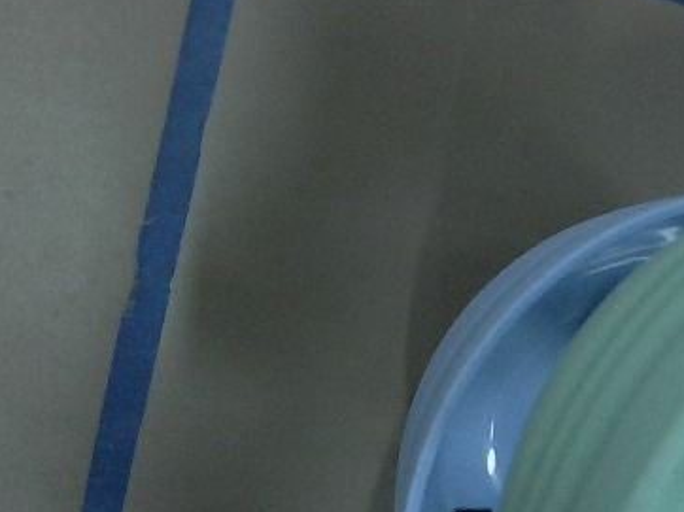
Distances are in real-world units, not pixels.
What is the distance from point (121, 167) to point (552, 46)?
0.115 metres

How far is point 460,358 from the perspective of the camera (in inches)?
7.55

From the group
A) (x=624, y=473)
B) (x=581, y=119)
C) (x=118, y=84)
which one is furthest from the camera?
(x=581, y=119)

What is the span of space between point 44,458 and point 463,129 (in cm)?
13.6

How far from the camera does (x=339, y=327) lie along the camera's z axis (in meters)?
0.234

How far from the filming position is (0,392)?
223mm

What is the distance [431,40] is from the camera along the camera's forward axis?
225 millimetres

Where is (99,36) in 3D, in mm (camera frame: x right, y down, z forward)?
(-57, -51, 212)

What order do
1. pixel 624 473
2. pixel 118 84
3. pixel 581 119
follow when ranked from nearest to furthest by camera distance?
pixel 624 473 < pixel 118 84 < pixel 581 119

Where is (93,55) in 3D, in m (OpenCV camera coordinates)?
(-0.058, -0.047, 0.212)

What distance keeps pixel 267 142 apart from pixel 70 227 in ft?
0.169

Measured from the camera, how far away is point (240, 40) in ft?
0.713

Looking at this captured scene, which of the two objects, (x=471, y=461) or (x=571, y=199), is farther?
(x=571, y=199)

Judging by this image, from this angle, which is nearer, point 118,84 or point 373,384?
point 118,84

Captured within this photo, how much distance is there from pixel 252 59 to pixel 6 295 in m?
0.082

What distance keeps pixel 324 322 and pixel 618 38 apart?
0.111 metres

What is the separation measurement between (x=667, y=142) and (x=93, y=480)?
0.589 ft

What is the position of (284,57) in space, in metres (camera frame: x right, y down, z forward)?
(-0.014, -0.049, 0.220)

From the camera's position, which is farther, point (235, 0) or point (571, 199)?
point (571, 199)

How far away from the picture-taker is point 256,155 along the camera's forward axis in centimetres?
22.3

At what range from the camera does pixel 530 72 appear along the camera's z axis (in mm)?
231

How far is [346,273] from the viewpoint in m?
0.232

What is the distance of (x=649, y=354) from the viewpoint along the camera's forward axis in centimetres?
11.4
